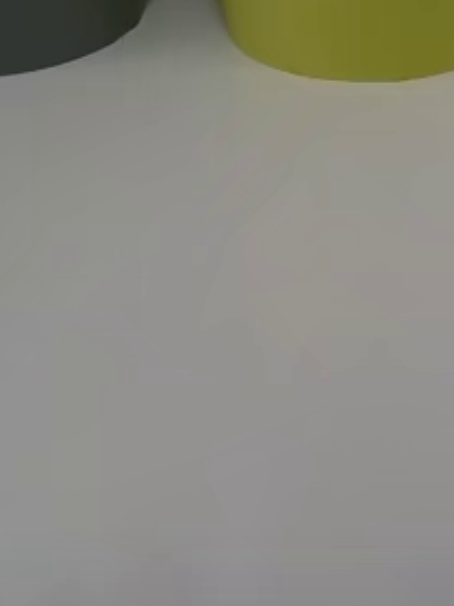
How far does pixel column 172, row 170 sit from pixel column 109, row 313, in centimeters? 9.2 centimeters
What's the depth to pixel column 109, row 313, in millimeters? 296 millimeters
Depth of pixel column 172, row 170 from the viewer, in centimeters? 36.3 centimeters
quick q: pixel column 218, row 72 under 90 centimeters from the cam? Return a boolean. True
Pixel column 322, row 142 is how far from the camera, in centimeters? 37.2 centimeters
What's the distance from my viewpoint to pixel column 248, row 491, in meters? 0.236 meters
